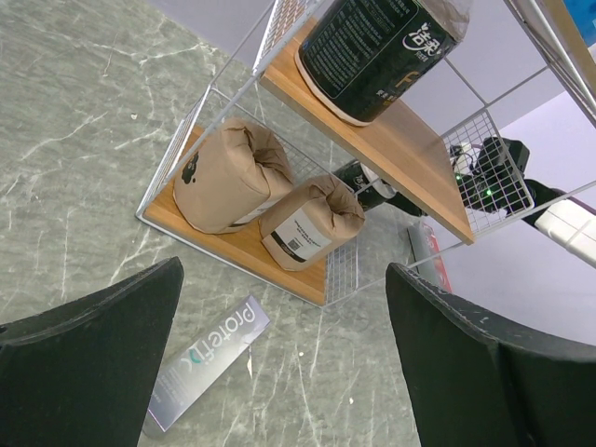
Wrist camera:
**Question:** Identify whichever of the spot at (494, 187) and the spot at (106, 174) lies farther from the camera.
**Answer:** the spot at (494, 187)

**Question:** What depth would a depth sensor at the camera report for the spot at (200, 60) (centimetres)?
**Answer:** 65.3 cm

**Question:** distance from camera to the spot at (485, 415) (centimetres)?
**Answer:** 7.1 cm

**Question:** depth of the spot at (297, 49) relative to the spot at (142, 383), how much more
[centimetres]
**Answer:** 21.3 cm

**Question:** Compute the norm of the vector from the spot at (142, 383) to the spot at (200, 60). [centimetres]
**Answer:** 65.3 cm

